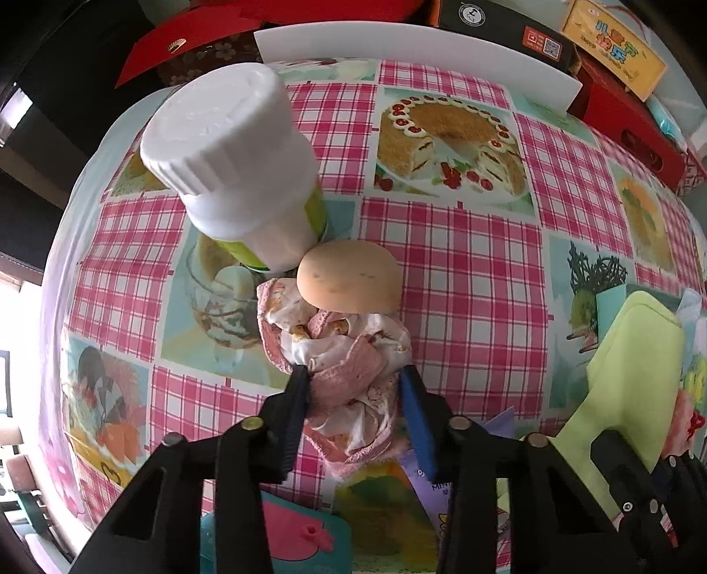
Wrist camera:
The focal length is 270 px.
(1) Which is the far one, the white bottle @ (229,163) or the checked tablecloth @ (477,282)?
Solution: the checked tablecloth
(2) How far does the checked tablecloth @ (477,282) sit from point (428,171)? I need it in inches.
Solution: 3.1 inches
(3) What is the depth value of point (428,171)? I need it in inches.
Solution: 6.2 inches
(4) Taking depth into account, what's the distance between point (385,278) and the white bottle @ (229,163)? I need it in inches.
Solution: 3.2 inches
